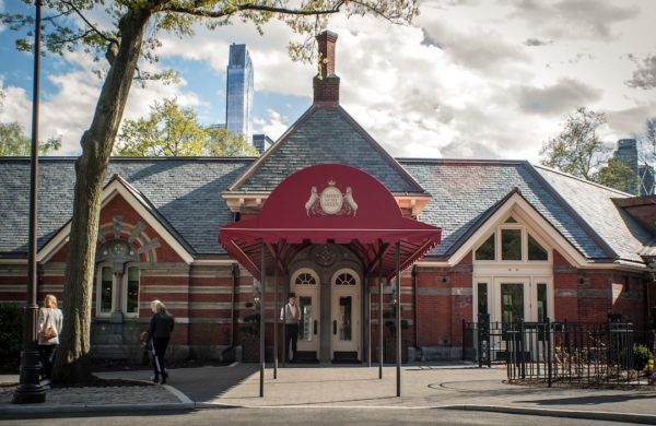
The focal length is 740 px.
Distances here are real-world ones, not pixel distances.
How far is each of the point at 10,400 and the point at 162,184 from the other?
556 inches

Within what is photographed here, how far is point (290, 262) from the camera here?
2169 cm

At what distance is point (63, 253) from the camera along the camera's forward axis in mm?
23688

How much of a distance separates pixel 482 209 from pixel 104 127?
13.7 metres

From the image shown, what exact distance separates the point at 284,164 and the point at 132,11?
25.3 feet

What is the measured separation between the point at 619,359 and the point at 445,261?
796 cm

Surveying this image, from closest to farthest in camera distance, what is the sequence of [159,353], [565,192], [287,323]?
[159,353]
[287,323]
[565,192]

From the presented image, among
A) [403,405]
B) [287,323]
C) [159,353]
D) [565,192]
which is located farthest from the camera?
[565,192]

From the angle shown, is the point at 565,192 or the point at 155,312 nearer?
the point at 155,312

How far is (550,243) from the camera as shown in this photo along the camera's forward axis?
2325 centimetres

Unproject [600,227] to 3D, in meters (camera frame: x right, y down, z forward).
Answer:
(9.45, 0.51, 25.80)

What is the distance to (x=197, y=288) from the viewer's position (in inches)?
923

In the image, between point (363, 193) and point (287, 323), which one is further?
point (287, 323)

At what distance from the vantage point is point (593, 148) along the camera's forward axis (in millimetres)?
47156

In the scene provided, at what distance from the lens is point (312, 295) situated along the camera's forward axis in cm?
2253

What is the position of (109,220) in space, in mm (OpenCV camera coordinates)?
(-6939, 226, 23688)

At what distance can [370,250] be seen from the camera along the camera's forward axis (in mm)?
19547

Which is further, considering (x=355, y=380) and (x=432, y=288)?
(x=432, y=288)

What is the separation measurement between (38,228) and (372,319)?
1172 centimetres

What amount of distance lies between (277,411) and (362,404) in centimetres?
153

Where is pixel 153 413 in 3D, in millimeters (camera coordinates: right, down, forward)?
(-2768, 3185, 11820)

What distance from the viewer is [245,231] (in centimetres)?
1351

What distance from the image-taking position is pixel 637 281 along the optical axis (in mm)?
25234
